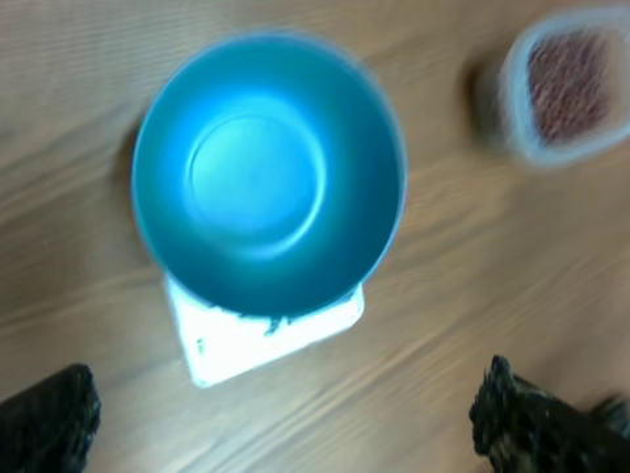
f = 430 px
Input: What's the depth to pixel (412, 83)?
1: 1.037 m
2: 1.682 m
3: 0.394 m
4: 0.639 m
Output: 3: 0.394 m
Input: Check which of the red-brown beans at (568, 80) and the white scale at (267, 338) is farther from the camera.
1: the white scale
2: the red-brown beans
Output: 2: the red-brown beans
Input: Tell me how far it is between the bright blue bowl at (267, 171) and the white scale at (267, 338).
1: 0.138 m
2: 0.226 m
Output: 1: 0.138 m
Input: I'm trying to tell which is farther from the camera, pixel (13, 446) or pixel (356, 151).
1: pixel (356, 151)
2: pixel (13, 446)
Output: 1: pixel (356, 151)
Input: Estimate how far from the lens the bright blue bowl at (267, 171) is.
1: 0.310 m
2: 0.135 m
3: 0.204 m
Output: 1: 0.310 m
